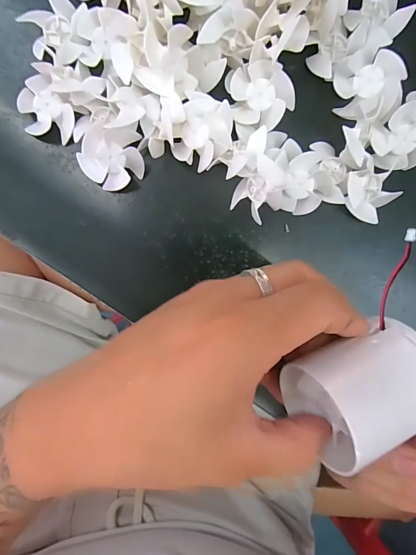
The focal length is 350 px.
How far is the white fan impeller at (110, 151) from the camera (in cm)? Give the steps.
Endpoints: (110, 128), (110, 191)
Actual span ≈ 4.1 cm
Span in the image = 191 - 128 = 63 px
Depth = focal length * actual span / span in the image = 350 * 4.1 / 63 = 22.8 cm
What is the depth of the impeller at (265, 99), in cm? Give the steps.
Endpoints: (268, 60), (268, 130)
Actual span ≈ 4.4 cm
Span in the image = 130 - 60 = 70 px
Depth = focal length * actual span / span in the image = 350 * 4.4 / 70 = 22.0 cm
